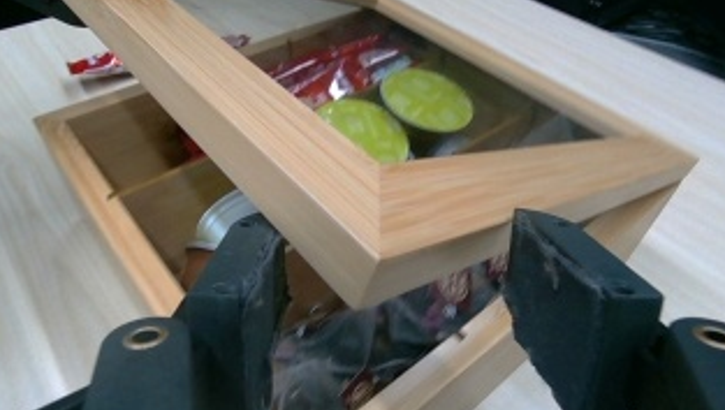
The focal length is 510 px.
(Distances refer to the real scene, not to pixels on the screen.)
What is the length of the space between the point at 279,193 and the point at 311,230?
0.034ft

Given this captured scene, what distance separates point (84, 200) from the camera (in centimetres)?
21.3

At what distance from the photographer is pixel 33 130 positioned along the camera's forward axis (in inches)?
14.13

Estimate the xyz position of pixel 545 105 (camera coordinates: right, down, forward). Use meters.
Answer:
(0.101, -0.055, 0.281)

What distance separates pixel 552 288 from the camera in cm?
8.2

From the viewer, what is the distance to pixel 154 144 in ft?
0.953

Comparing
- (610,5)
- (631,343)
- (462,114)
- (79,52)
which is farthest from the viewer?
(610,5)

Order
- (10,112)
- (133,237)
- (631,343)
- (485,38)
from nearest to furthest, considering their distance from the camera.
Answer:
(631,343)
(133,237)
(10,112)
(485,38)

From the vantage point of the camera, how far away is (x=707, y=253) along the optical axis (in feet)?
1.030

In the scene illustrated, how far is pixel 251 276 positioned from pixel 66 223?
0.909 feet

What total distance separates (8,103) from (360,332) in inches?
13.60

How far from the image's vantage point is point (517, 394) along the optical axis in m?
0.241

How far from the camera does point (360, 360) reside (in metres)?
0.208

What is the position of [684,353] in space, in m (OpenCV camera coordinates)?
(0.040, 0.018, 0.062)

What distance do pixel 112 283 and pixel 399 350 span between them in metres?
0.164

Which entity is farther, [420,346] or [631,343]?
[420,346]

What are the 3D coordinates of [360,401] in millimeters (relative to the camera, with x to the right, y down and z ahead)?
(-1, 75, 191)

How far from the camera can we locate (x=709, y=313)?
0.282 m

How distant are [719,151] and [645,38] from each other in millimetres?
1830

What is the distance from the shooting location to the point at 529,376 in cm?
24.8

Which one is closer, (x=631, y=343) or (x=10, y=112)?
(x=631, y=343)

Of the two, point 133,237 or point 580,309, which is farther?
point 133,237

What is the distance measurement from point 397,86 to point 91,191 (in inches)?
6.44
